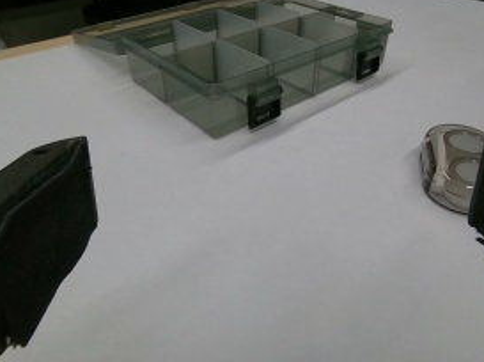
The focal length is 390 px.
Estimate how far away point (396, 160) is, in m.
0.237
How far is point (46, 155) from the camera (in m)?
0.079
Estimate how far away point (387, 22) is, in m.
0.328
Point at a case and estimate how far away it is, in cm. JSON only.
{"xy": [233, 57], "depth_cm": 28.5}
